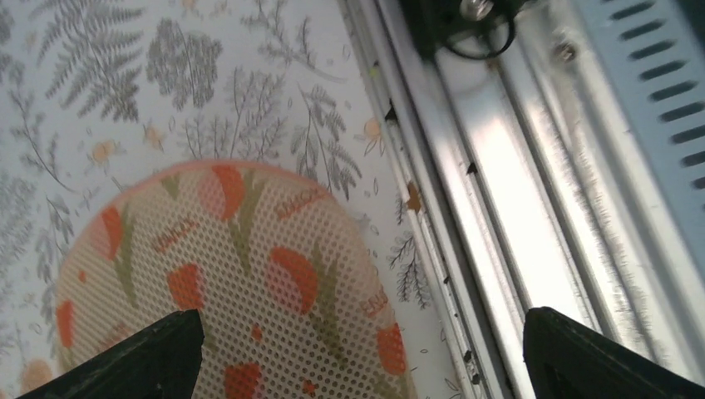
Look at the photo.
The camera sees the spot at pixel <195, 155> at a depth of 0.230 m.
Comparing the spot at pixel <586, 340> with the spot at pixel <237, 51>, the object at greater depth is the spot at pixel <237, 51>.
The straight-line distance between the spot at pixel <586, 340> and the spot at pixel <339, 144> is 0.158 m.
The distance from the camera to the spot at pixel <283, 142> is 0.216 m.
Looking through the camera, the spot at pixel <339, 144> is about 0.207 m away.
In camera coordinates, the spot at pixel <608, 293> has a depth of 0.163 m.
